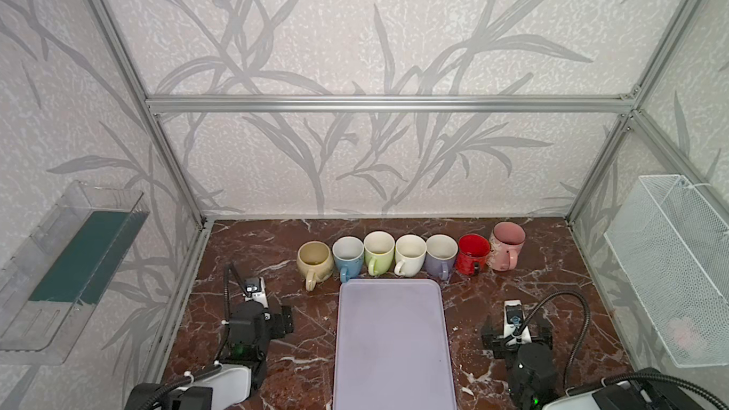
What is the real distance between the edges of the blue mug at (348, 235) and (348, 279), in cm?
12.1
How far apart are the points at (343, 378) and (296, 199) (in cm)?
58.7
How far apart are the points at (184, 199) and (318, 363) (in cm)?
64.1
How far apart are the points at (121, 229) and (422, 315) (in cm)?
68.8
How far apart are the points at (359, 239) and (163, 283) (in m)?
0.563
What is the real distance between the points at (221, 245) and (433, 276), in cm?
63.3
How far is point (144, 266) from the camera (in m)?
1.003
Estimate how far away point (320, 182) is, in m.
1.184
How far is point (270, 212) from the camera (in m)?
1.276
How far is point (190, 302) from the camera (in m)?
1.046
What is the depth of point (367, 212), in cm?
127.3
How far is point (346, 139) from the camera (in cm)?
107.3
